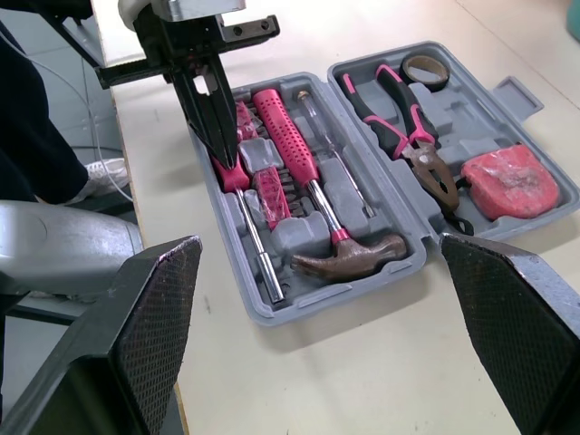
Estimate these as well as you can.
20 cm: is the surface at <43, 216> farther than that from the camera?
yep
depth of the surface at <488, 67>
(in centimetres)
roughly 34.6 cm
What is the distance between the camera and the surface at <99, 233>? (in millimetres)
roughly 393 mm
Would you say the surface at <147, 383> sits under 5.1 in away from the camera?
yep
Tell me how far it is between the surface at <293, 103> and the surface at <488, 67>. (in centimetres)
roughly 20.4 cm
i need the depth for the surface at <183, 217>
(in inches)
roughly 10.6 in
